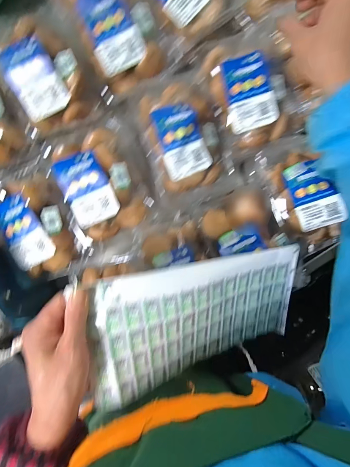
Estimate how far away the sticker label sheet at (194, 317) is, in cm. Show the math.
Edges: (91, 338), (289, 301)
Actual size ~ 24.7 cm
Apparent size = sqrt((289 - 91)**2 + (338 - 301)**2) = 201 px
Focal length ~ 270 px
Distance = focal length * actual size / apparent size = 270 * 24.7 / 201 = 33.2 cm
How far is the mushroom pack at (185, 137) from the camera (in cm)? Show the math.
Edges: (168, 84), (195, 187)
Actual size ~ 15.6 cm
Apparent size = sqrt((195 - 168)**2 + (187 - 84)**2) = 106 px
Distance = focal length * actual size / apparent size = 270 * 15.6 / 106 = 39.7 cm
